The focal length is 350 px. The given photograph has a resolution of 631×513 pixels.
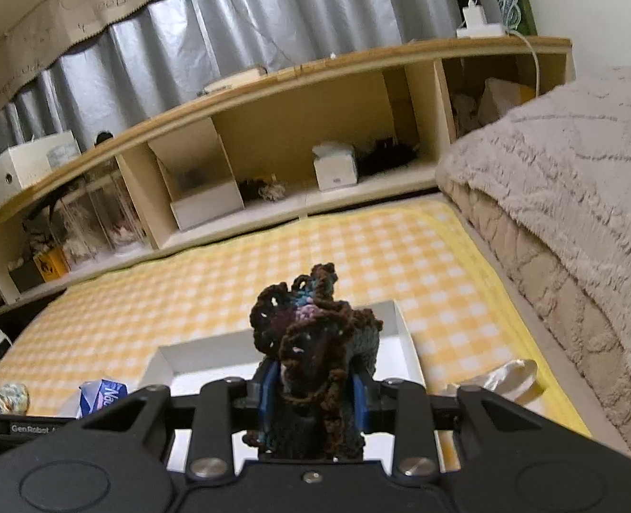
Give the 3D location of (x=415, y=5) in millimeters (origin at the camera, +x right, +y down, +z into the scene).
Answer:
(279, -712, 787)

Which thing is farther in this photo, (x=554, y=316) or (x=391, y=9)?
(x=391, y=9)

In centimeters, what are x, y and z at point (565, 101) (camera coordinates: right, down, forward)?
(32.8, -21.1, 35.0)

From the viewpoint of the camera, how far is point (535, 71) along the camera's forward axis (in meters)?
0.678

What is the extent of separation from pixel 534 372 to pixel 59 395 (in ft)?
2.202

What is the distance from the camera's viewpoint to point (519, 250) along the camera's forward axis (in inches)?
15.64

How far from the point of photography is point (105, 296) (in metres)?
0.698

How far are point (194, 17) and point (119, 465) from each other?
3.594 feet

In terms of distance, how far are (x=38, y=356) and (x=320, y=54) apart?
1.023 meters

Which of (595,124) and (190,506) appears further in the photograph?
(595,124)

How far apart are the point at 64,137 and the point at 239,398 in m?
1.121

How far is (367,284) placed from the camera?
1.655 ft

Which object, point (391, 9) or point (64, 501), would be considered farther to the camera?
point (391, 9)

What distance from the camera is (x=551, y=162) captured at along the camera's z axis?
0.324 meters

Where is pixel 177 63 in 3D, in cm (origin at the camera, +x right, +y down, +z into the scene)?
(-39.4, -56.2, 85.7)

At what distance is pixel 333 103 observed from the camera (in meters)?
0.868

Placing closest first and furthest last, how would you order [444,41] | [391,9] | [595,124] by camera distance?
[595,124], [444,41], [391,9]

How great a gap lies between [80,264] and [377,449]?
0.971 meters

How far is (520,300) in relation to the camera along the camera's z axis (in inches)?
15.70

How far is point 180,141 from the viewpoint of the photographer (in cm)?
77.3

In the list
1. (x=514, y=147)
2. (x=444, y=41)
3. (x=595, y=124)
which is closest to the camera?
(x=595, y=124)

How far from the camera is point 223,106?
0.638 metres

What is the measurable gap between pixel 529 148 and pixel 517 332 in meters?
0.221
